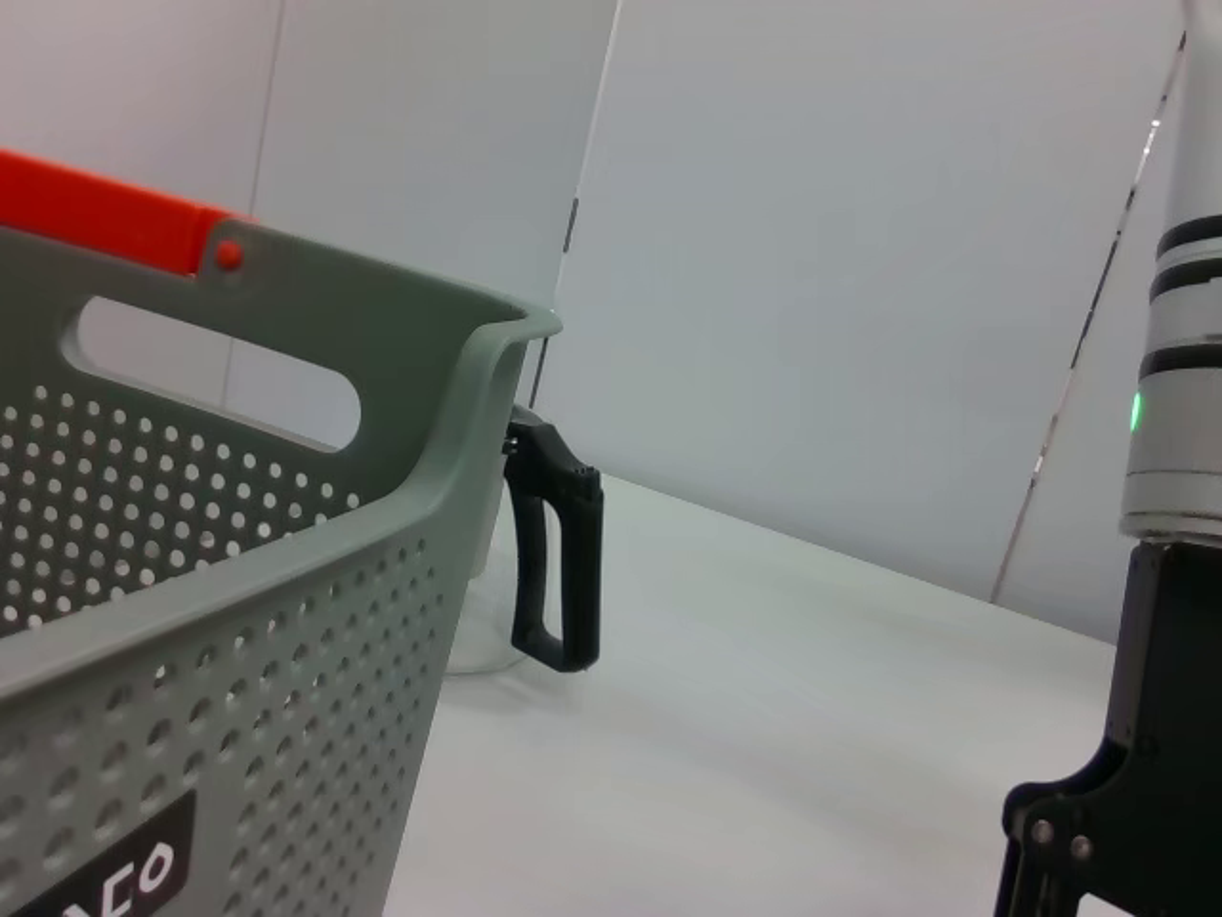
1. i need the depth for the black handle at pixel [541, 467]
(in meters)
From the viewpoint of this photo, the black handle at pixel [541, 467] is 0.502 m away.
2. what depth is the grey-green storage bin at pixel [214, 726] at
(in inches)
The depth of the grey-green storage bin at pixel [214, 726] is 8.1 in.
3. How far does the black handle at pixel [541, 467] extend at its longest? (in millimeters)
The real-world length of the black handle at pixel [541, 467] comes to approximately 109 mm.
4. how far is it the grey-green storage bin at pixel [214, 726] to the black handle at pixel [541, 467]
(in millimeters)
The straight-line distance between the grey-green storage bin at pixel [214, 726] and the black handle at pixel [541, 467] is 302 mm.
